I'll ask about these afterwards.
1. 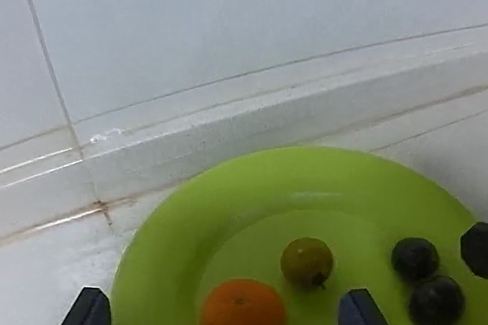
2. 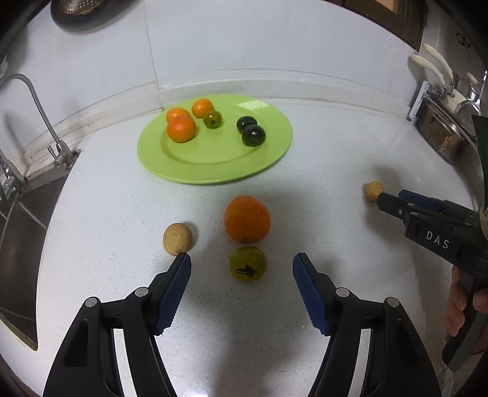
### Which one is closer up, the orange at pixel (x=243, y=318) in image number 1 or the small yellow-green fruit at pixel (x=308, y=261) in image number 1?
orange

